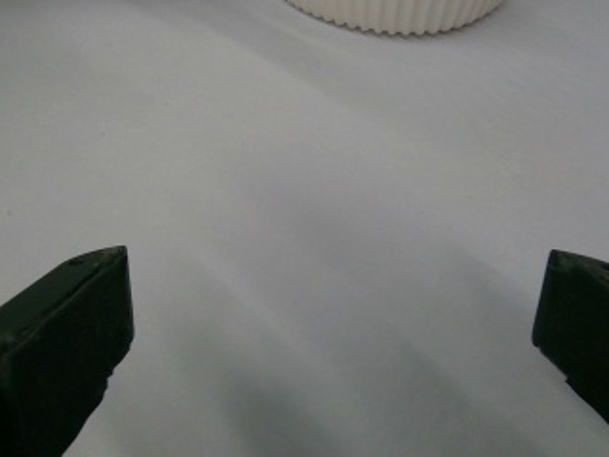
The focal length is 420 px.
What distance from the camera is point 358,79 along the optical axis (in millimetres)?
199

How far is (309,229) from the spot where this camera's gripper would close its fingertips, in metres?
0.04

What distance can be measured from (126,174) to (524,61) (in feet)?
0.63

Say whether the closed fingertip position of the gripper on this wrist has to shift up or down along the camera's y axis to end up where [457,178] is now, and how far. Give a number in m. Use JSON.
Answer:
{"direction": "up", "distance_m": 0.026}

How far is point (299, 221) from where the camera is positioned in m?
0.15

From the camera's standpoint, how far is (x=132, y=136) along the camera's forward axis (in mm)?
183

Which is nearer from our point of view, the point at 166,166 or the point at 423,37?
the point at 166,166

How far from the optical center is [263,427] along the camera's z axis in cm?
11.4

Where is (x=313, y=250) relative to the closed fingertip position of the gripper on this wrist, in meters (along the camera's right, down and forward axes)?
(-0.002, 0.001, 0.033)

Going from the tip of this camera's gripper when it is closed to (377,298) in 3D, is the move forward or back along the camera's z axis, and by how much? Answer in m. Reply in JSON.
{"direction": "forward", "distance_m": 0.022}

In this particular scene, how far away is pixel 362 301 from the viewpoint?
134 mm

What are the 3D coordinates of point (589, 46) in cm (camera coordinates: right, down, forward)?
(14.1, -9.0, 20.8)

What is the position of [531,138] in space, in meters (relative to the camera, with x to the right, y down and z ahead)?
(0.094, -0.037, 0.173)

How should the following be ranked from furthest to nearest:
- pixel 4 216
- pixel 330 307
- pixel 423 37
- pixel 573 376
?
pixel 423 37
pixel 4 216
pixel 330 307
pixel 573 376

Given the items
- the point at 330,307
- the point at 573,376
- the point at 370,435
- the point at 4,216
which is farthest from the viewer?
the point at 4,216

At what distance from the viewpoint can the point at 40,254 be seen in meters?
0.15

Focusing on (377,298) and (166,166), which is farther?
(166,166)

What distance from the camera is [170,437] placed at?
0.372 ft

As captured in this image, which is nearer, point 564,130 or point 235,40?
point 564,130

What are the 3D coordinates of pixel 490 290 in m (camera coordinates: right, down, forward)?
(0.060, 0.020, 0.135)

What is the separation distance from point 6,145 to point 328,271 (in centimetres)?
16.0

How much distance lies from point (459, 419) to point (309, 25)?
0.20 meters

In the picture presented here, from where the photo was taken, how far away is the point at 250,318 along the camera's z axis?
0.434 ft

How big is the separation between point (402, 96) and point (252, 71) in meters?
0.07

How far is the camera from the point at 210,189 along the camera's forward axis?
0.536 ft

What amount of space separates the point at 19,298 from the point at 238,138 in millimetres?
126

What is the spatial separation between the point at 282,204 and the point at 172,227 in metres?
0.04
